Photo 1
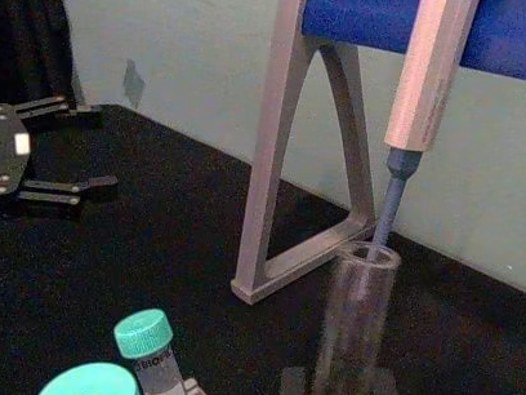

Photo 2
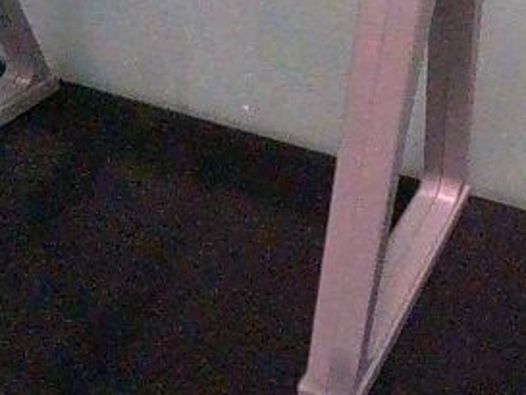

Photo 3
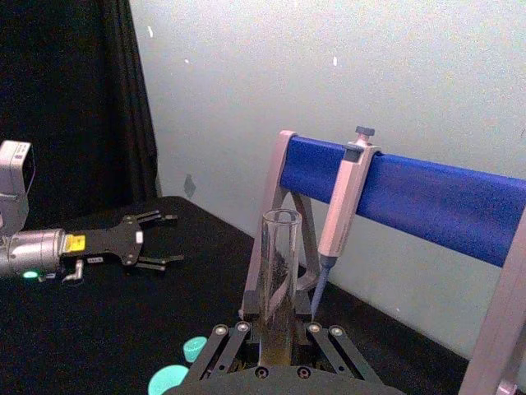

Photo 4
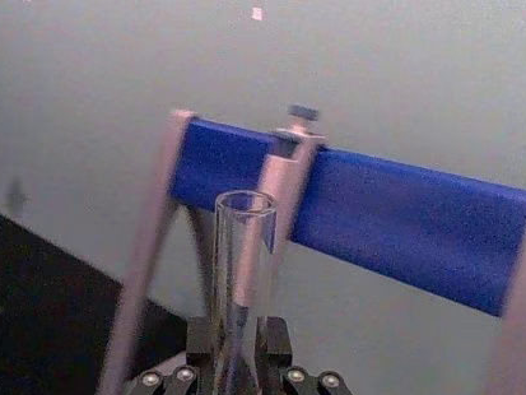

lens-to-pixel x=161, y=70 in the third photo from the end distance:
49.3cm
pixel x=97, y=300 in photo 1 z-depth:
41.8cm
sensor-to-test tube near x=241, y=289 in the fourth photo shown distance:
13.7cm
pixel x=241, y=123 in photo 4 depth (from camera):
51.0cm
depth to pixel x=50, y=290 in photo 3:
53.9cm
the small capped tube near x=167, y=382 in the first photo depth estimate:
21.0cm
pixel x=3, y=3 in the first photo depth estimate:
87.8cm
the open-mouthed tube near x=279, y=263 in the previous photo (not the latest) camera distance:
13.5cm
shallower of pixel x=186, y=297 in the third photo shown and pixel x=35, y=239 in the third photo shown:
pixel x=35, y=239 in the third photo shown
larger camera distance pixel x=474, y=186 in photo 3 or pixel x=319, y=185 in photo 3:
pixel x=319, y=185 in photo 3
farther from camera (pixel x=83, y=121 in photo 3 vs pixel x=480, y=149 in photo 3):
pixel x=83, y=121 in photo 3
